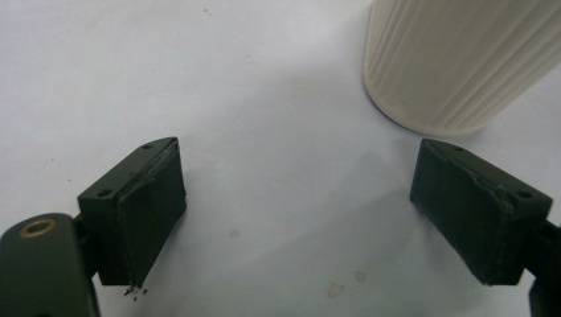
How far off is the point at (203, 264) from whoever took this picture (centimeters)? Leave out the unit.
9.3

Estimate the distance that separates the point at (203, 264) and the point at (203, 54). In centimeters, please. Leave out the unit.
9.2

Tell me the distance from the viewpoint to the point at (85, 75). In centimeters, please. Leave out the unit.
12.6

